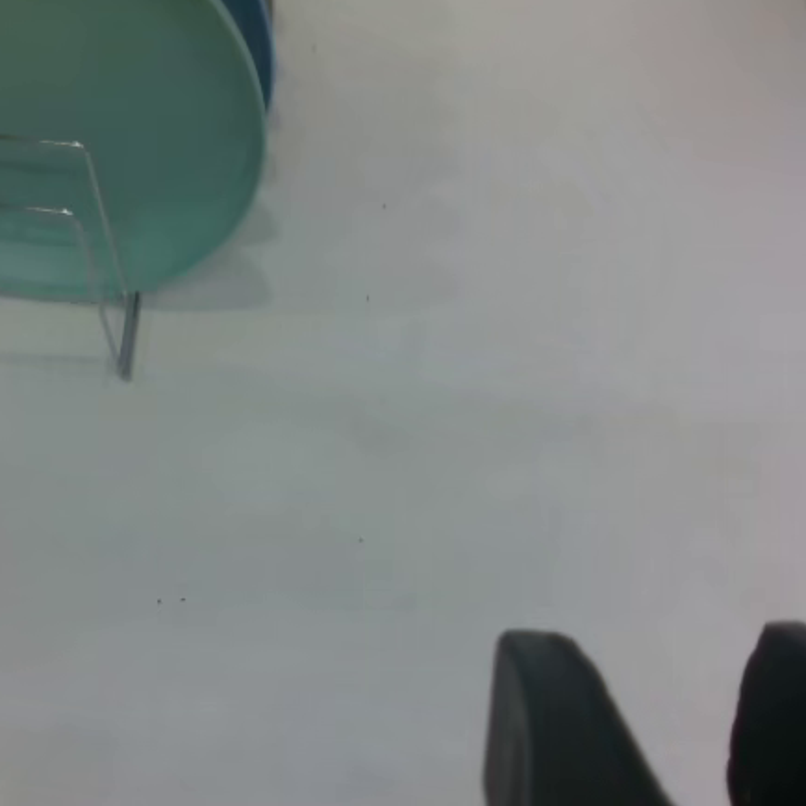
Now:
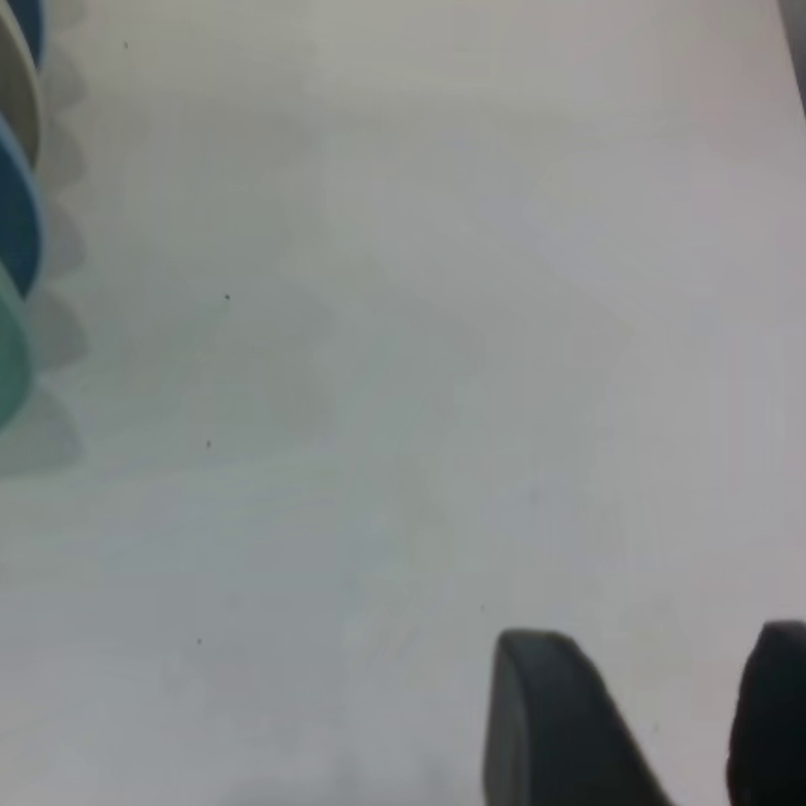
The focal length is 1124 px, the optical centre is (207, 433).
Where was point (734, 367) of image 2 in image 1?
[789, 268]
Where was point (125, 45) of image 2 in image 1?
[312, 42]
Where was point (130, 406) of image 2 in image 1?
[309, 269]
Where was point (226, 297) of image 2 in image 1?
[385, 203]
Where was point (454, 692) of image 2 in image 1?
[558, 469]
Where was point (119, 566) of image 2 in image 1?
[298, 370]
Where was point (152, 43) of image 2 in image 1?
[333, 41]
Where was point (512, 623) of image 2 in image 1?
[606, 428]
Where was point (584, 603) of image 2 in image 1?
[665, 418]
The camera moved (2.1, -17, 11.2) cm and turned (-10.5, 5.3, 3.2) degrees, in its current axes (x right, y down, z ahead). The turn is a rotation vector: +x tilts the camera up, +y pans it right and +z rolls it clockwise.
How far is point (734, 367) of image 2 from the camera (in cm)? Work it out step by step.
Same point in image 1: (789, 268)
Lens distortion: small
Without the rotation = (789, 268) rotated by (10.5, -5.3, -3.2) degrees = (670, 31)
Parallax in y = 31 − 367 = -336 px
Pixels from centre = 31 − 433 = -402 px
Depth = (focal length × move down − pixels from centre × move ahead) ÷ parallax = (1124 × (-17) − (-402) × 11.2) ÷ (-336) = (-19108 − (-4502.4)) ÷ (-336) = -14605.6 ÷ (-336) = 43.5 cm
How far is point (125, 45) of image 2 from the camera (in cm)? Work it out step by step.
Same point in image 1: (312, 42)
Lens distortion: small
Without the rotation = (312, 42) rotated by (10.5, -5.3, -3.2) degrees = (182, -209)
Parallax in y = -209 − 45 = -254 px
Pixels from centre = -209 − 433 = -642 px
Depth = (focal length × move down − pixels from centre × move ahead) ÷ parallax = (1124 × (-17) − (-642) × 11.2) ÷ (-254) = (-19108 − (-7190.4)) ÷ (-254) = -11917.6 ÷ (-254) = 46.9 cm
